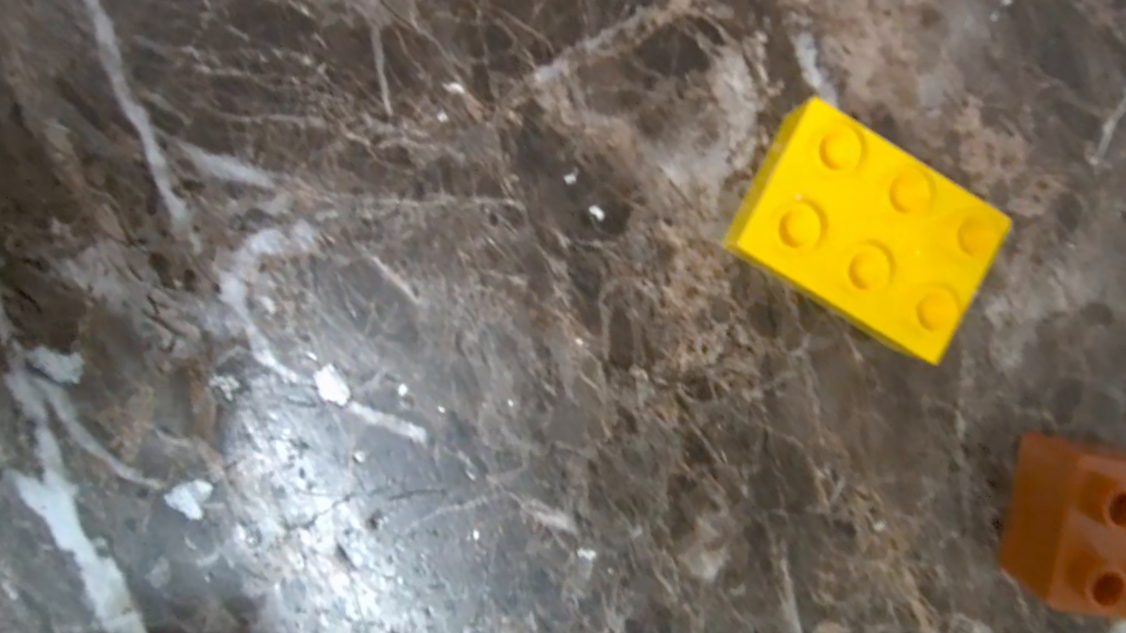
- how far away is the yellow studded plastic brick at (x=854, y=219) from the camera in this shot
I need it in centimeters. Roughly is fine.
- 13 cm
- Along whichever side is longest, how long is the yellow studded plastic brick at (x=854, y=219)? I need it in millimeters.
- 49 mm
